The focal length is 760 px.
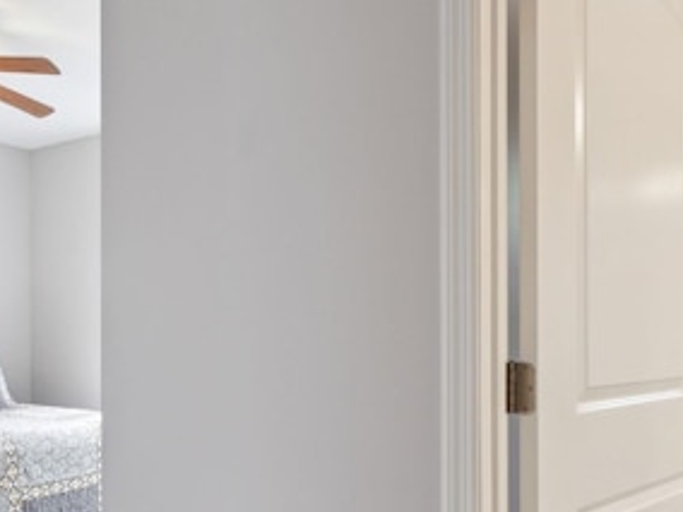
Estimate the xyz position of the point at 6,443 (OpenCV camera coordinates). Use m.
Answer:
(-1.65, 0.93, 3.67)

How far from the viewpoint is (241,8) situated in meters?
1.48

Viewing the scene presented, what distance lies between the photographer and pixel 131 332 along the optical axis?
159 cm

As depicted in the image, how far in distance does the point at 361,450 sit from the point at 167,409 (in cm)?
48

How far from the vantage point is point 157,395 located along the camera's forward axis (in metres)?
1.53

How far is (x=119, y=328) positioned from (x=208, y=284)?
281mm

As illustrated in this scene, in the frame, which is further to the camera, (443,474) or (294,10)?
(294,10)

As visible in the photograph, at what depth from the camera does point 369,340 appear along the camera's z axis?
4.06ft

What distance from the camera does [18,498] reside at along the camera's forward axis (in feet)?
11.8

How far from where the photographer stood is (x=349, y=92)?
1309 millimetres

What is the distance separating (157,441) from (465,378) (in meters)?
0.71

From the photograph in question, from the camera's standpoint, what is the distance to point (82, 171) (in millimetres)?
5821

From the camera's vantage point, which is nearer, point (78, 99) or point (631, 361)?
point (631, 361)

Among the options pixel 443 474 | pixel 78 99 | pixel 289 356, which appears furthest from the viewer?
pixel 78 99

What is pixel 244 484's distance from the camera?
1.37 metres

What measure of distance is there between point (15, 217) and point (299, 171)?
5.24 m

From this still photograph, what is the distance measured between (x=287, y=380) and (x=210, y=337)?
0.21m

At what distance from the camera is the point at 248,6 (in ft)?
4.81

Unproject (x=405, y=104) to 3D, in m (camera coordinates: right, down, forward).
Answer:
(0.10, -0.23, 1.24)

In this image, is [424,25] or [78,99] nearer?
[424,25]

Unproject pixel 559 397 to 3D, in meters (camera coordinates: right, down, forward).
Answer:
(0.37, 0.24, 1.27)

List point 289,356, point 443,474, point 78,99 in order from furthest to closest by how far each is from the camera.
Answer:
point 78,99 → point 289,356 → point 443,474

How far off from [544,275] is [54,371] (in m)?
5.32
